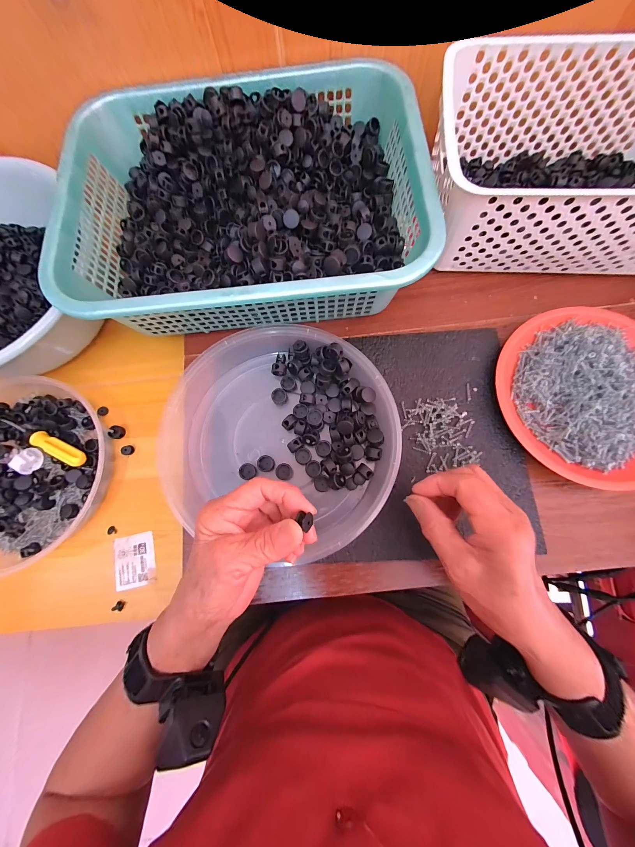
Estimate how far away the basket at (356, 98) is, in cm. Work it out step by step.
Edge pixels: (40, 258), (444, 215)
Physical size ≈ 46.0 cm
Apparent size = √((444 - 40)² + (258 - 215)²) = 406 px
Focal length ≈ 270 px
Distance from the camera = focal length · physical size / apparent size = 270 · 46.0 / 406 = 30.6 cm
